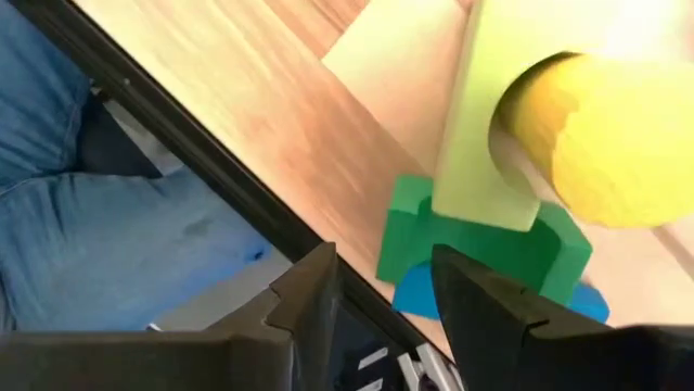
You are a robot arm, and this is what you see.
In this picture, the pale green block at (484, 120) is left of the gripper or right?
From what I can see, right.
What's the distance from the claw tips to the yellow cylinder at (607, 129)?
Approximately 68 millimeters.
